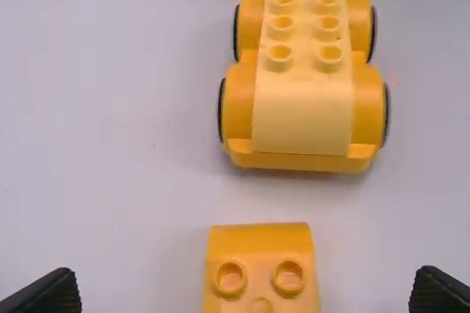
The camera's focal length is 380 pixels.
Q1. How far do I shift left or right to line up with the loose yellow block at (261,302)? Measure in mm.
A1. 4 right

